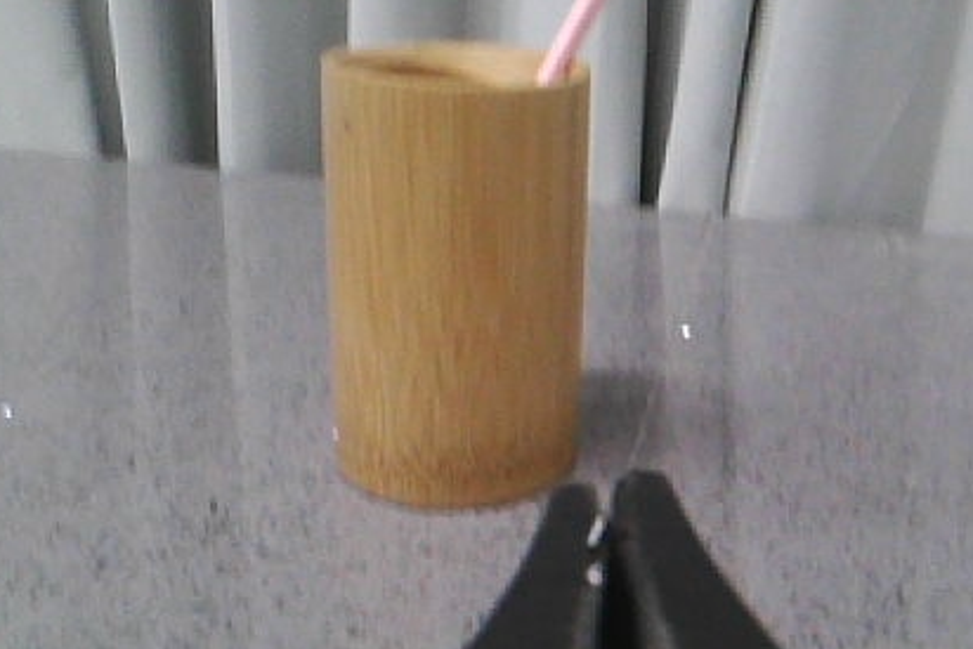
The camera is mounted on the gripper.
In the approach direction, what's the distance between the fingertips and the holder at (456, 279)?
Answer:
20.5 cm
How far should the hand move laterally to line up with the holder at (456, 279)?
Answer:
4.5 cm left
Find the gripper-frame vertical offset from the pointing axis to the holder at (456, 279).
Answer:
5.2 cm down
